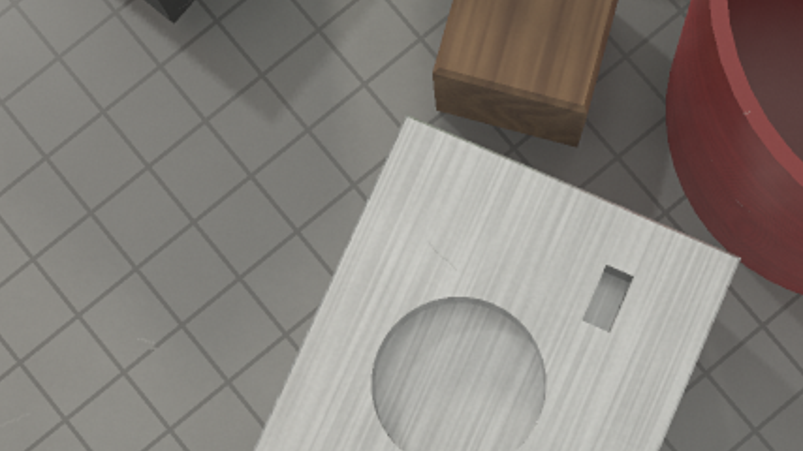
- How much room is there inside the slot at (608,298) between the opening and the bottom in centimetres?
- 0.8 cm.
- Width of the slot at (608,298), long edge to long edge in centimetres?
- 0.6 cm.
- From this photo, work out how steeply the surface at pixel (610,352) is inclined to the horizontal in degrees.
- 0°.
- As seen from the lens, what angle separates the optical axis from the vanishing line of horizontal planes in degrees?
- 80°.
